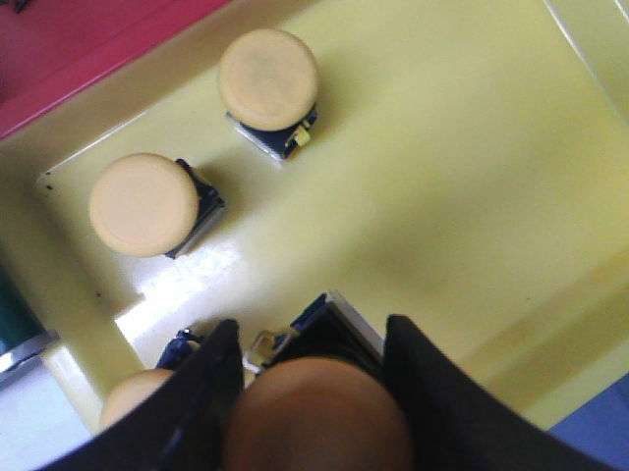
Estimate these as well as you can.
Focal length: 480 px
Input: In the camera's frame, with x right, y down, z forward, what is the (x, y, z) position of the yellow button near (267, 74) in cm?
Output: (-1.7, -5.7, 18.6)
